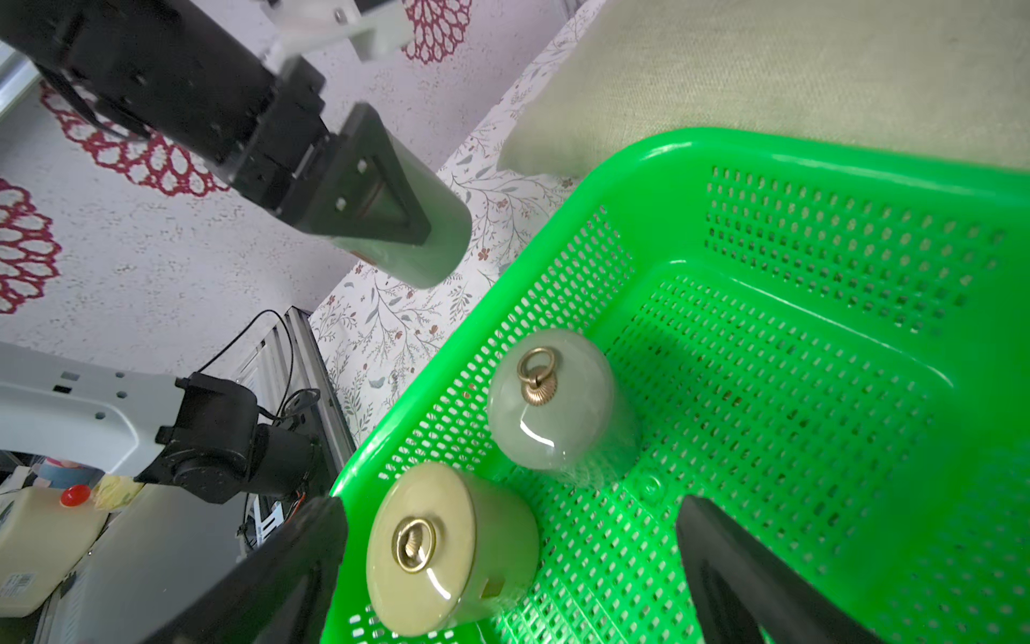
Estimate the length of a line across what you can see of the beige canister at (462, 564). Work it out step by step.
Physical span ≈ 10.8 cm
Edge pixels: (371, 531), (528, 589)
Apparent span = √((528 - 371)² + (589 - 531)²) = 167 px
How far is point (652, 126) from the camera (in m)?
0.268
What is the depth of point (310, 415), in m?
0.439
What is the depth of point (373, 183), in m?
0.187
